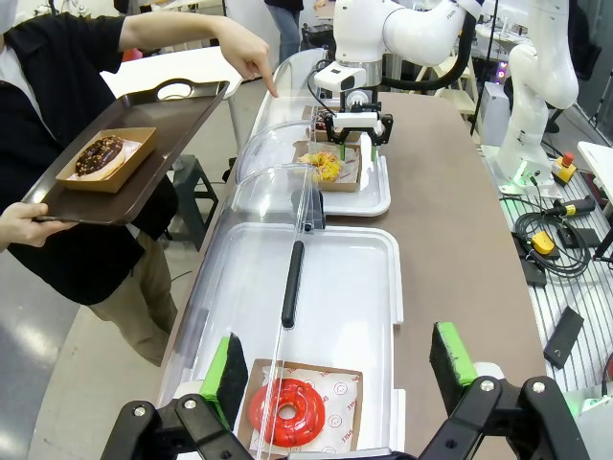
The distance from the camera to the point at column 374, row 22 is 49.8 centimeters.
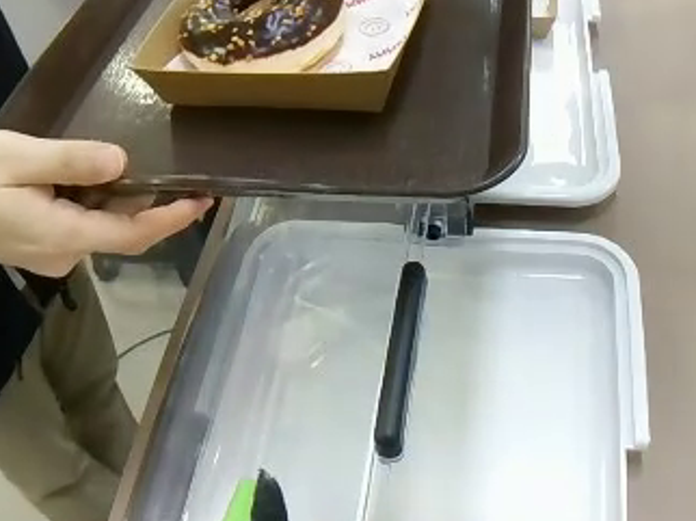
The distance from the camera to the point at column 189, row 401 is 52.4 centimeters.
